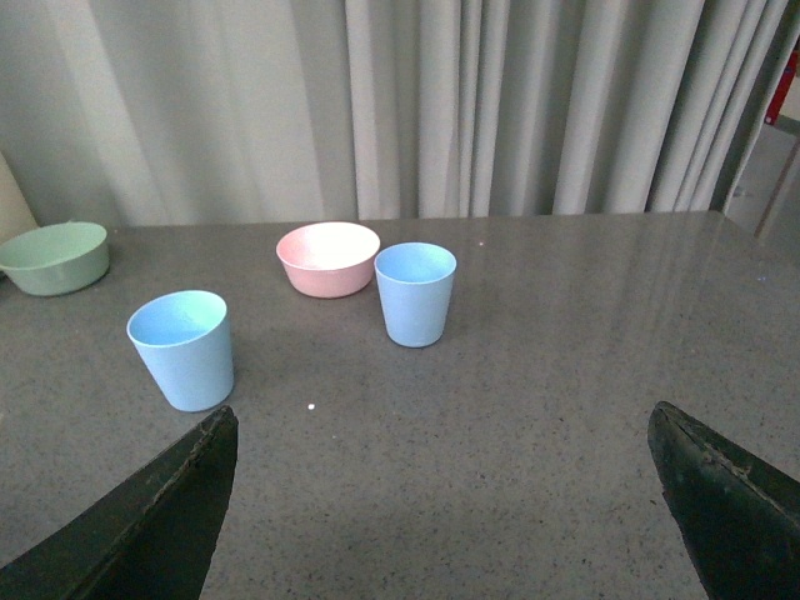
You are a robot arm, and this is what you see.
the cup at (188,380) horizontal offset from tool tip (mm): left by 179
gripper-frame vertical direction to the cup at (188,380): down
